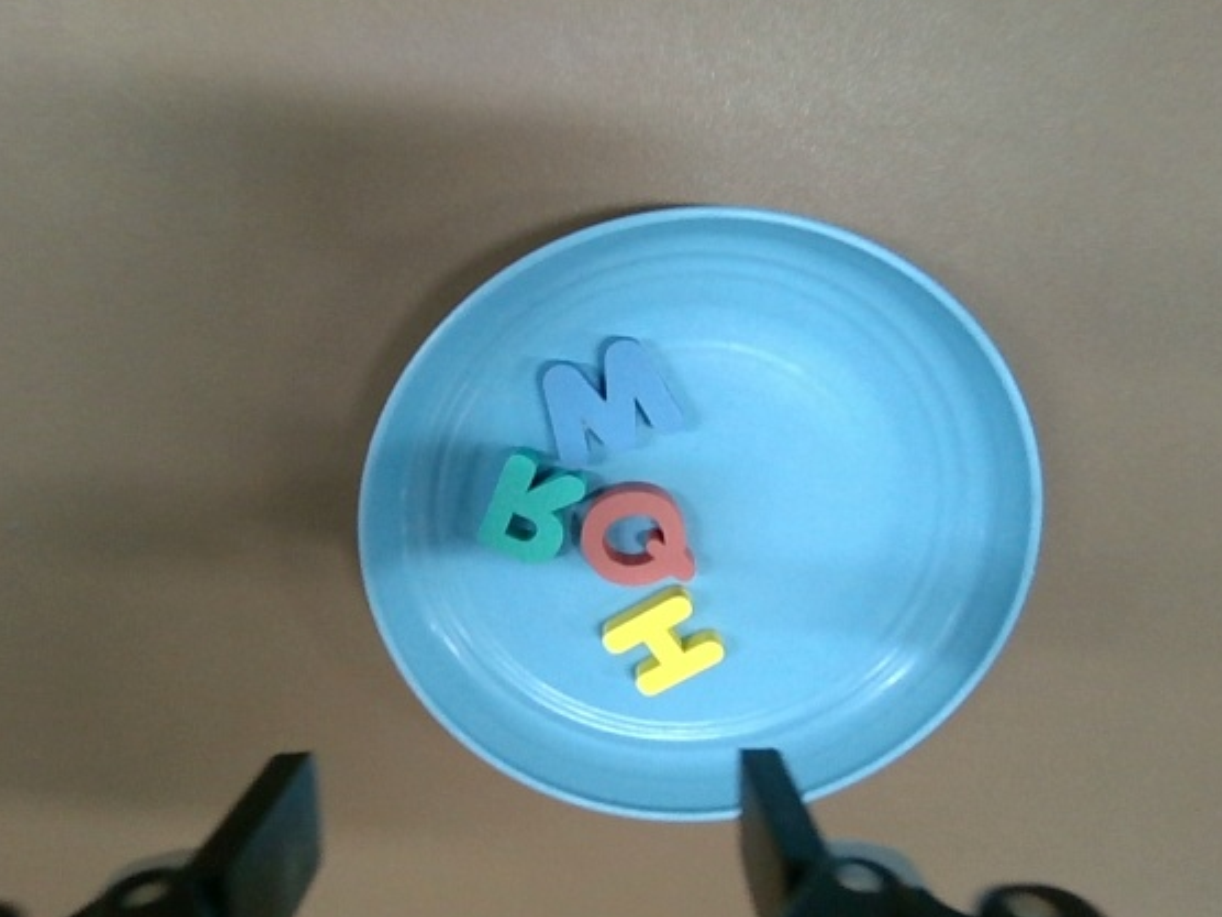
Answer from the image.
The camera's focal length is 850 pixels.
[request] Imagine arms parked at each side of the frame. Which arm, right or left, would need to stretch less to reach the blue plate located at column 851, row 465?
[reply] right
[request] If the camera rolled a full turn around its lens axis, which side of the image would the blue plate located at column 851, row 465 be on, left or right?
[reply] right
